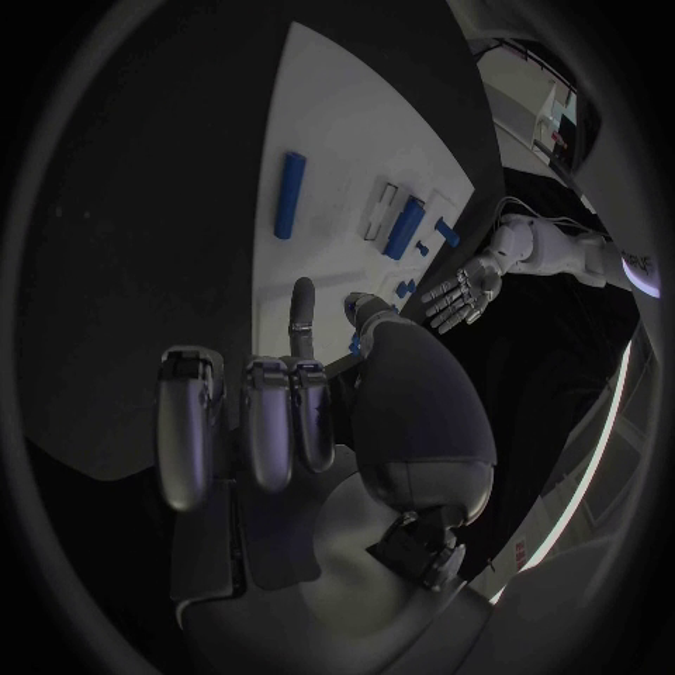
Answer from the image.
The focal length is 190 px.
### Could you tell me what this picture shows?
A robot hand with dark fingertips reaches over a pale board holding several blue pieces, with a second, light-coloured robot arm and hand off to the right.

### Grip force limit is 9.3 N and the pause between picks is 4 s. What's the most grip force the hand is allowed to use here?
The grip force limit is 9.3 N.

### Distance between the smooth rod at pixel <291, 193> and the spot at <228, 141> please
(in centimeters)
4.9 cm

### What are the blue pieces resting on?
A pale, flat board.

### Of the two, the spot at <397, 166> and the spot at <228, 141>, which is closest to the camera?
the spot at <228, 141>

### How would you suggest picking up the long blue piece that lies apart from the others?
Pinch it gently around its middle.

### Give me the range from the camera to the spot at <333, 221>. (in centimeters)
16.8 cm

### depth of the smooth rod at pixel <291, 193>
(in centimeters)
10.9 cm

